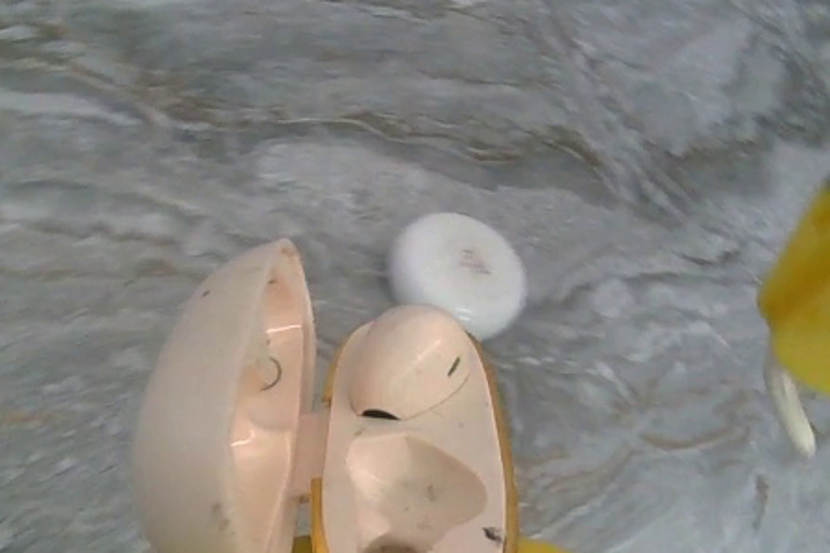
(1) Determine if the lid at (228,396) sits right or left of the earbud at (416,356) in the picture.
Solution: Left
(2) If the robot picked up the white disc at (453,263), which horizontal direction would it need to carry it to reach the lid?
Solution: Left
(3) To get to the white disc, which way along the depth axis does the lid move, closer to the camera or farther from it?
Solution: Farther
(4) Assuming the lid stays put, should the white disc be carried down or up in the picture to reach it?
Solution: Down
